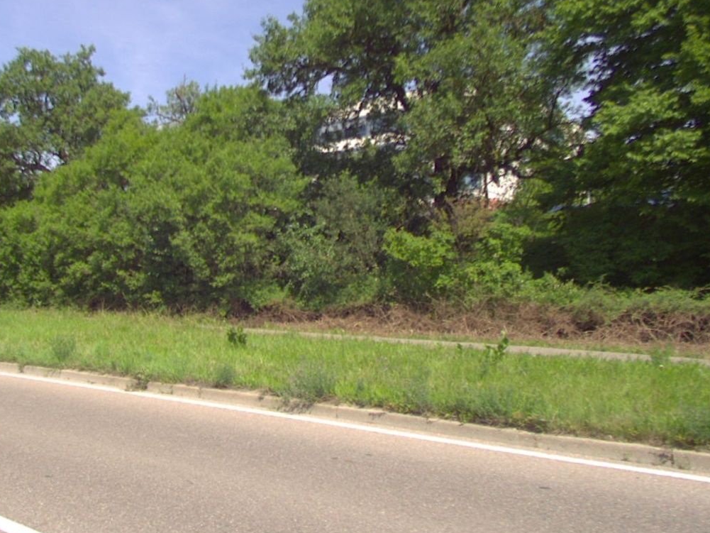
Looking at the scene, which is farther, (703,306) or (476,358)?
(703,306)

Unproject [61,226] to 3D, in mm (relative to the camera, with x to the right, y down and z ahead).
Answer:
(-8986, -1200, 20594)

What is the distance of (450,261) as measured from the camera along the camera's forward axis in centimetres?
1579

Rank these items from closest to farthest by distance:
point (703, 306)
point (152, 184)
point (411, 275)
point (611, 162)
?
point (703, 306) < point (611, 162) < point (411, 275) < point (152, 184)

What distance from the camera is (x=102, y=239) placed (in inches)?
760

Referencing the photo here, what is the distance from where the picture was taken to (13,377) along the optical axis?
10.3 meters

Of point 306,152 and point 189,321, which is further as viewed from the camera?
point 306,152

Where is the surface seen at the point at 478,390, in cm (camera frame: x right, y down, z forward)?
(116, 118, 725)

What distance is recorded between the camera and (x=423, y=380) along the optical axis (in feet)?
24.0

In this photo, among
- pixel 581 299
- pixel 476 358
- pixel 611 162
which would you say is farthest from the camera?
pixel 611 162

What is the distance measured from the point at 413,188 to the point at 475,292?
597cm

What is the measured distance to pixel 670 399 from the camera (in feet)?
22.6

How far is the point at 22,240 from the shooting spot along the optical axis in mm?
22301

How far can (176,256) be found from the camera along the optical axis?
17.1m

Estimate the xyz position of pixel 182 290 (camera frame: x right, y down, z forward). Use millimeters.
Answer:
(-4653, 625, 18733)

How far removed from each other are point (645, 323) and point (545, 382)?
21.1 ft

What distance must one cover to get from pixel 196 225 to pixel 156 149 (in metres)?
5.30

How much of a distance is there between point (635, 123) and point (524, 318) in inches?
148

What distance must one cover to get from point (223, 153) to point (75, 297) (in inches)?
321

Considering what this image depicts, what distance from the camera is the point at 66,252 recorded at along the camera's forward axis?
20945mm

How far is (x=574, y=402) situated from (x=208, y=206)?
1191 centimetres

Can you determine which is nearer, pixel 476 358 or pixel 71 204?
pixel 476 358

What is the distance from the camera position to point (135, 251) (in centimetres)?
1887
